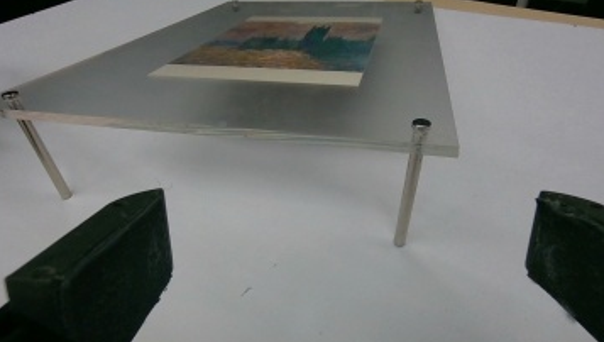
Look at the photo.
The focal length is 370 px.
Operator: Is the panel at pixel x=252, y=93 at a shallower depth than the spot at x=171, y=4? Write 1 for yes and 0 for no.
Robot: 1
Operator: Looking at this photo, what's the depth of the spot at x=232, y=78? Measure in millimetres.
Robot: about 217 mm
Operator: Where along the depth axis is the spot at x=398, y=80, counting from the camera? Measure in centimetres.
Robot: about 20.4 cm
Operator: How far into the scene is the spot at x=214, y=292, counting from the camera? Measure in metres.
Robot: about 0.182 m
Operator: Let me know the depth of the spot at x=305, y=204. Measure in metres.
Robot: about 0.219 m
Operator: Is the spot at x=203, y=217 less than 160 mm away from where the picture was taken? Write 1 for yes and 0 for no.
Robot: 0
